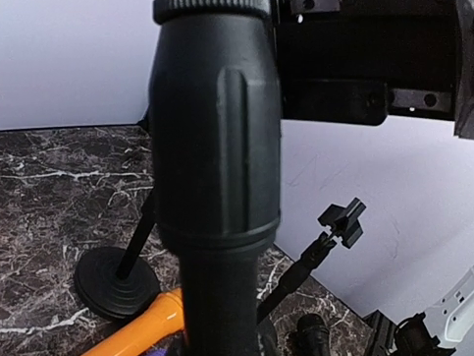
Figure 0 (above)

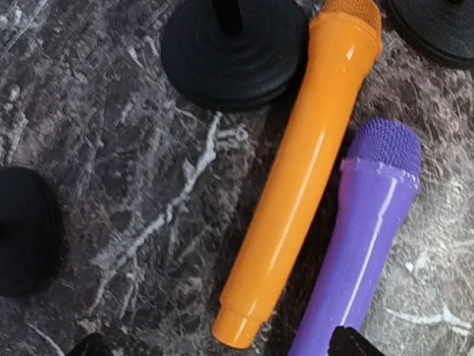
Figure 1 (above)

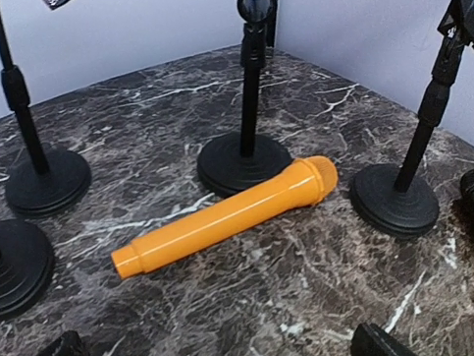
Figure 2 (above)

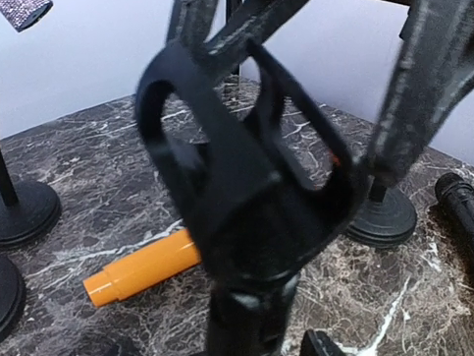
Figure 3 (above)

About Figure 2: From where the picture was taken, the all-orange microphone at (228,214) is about 11.7 inches away.
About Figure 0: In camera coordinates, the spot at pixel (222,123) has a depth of 2.0 inches.
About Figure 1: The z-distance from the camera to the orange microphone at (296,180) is 7.3 inches.
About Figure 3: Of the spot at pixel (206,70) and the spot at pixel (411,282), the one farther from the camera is the spot at pixel (411,282).
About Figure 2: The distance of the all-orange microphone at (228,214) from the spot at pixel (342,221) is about 4.9 inches.
